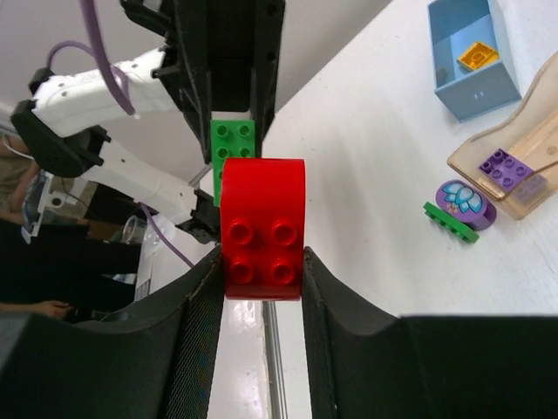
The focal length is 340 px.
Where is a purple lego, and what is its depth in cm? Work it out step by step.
Position in the image: (464, 202)
Opposite edges: (439, 187), (492, 222)
Size in pixels = √((492 - 439)² + (222 - 187)²) = 64 px
Actual size ≈ 6.9 cm
Distance = focal length × actual size / size in pixels = 340 × 6.9 / 64 = 36.7 cm
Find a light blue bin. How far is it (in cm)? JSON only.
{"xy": [459, 22], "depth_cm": 50.1}
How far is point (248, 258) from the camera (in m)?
0.13
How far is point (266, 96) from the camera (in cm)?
26.6
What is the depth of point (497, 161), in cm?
38.5
